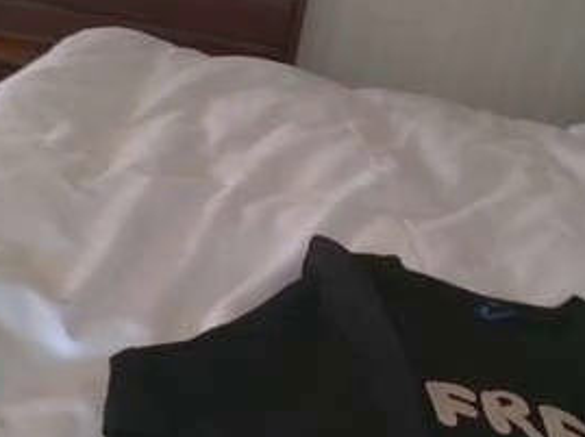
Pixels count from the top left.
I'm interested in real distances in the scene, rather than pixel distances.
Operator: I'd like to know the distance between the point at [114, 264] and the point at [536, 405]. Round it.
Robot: 32 cm.
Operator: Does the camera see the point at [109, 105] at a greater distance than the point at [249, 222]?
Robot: Yes.
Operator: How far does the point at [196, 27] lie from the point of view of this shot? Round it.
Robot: 317 cm.
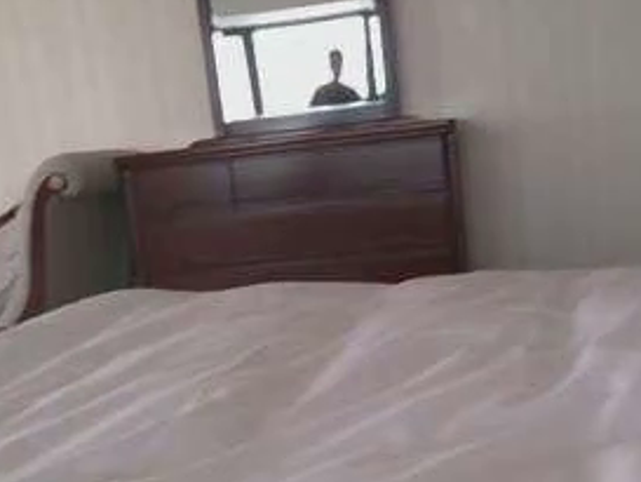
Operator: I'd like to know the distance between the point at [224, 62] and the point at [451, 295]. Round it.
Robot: 248 cm.
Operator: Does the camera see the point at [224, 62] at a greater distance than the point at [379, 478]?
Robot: Yes.
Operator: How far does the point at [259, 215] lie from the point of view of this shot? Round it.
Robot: 316 cm.
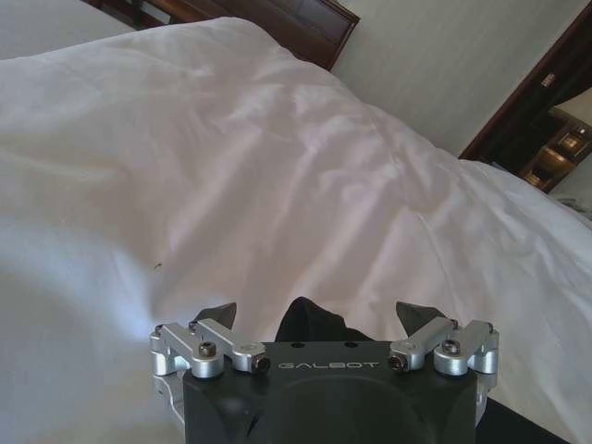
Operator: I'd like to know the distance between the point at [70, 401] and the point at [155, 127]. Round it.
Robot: 23 cm.
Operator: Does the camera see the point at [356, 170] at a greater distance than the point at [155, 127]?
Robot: Yes.
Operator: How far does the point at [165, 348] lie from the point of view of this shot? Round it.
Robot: 14 cm.
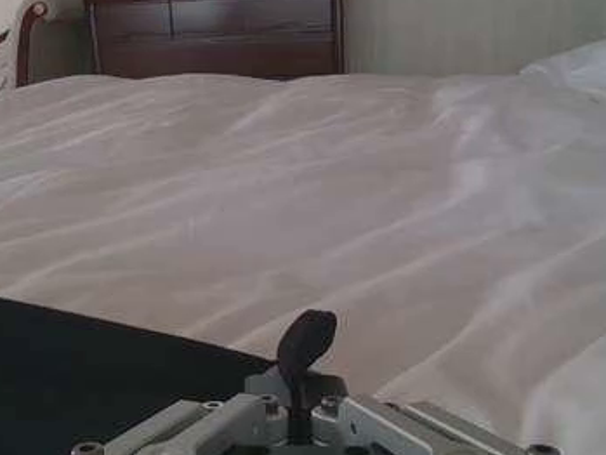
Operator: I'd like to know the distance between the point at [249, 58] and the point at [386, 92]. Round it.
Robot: 200 cm.
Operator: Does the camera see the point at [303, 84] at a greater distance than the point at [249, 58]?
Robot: No.
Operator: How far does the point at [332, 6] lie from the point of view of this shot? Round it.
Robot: 290 cm.
